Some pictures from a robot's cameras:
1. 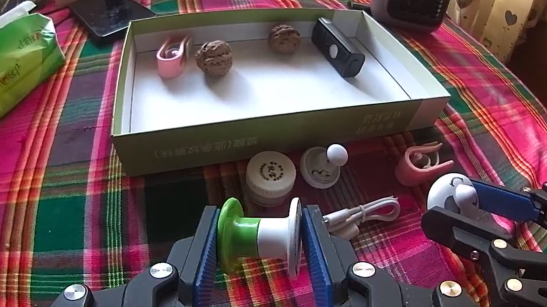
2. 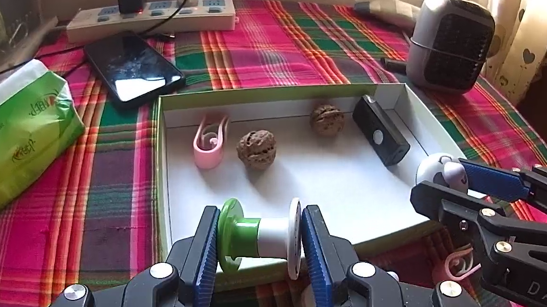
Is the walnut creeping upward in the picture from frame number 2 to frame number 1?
Yes
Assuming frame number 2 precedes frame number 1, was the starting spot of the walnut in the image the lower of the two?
Yes
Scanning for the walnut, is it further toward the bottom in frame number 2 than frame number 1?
Yes
